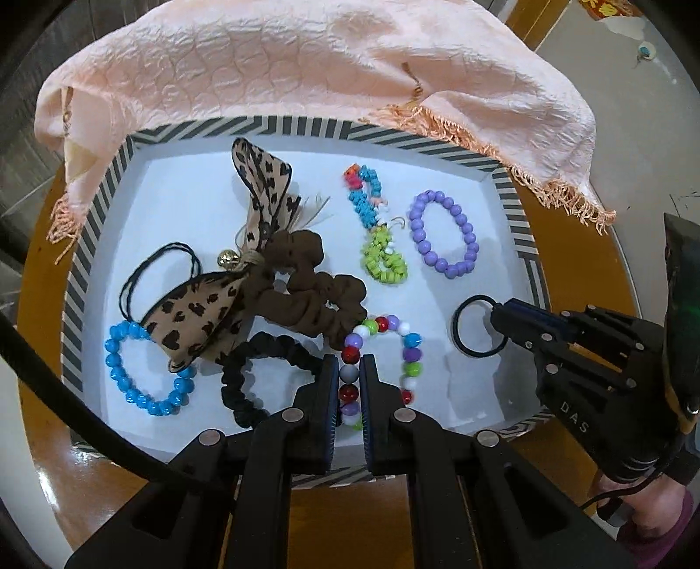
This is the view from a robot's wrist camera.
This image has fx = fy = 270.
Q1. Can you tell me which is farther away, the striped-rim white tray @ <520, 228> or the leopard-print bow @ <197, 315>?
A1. The striped-rim white tray.

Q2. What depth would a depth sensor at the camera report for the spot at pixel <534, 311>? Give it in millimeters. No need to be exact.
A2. 150mm.

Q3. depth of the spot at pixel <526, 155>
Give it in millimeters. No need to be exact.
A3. 251mm.

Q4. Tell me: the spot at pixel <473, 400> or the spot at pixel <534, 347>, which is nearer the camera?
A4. The spot at pixel <534, 347>.

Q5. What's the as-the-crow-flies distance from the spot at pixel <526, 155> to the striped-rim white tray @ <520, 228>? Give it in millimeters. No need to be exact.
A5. 154mm.

